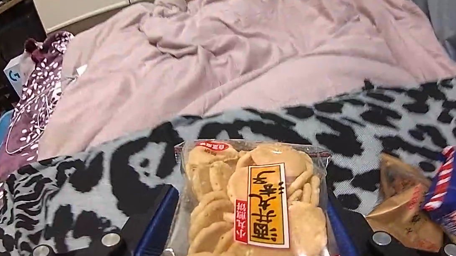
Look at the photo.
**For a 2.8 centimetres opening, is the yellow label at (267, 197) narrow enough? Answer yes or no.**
yes

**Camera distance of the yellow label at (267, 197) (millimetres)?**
about 96 millimetres

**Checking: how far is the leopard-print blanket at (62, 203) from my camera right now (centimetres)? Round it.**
about 16 centimetres

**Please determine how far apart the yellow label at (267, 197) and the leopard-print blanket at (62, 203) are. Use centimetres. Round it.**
about 17 centimetres

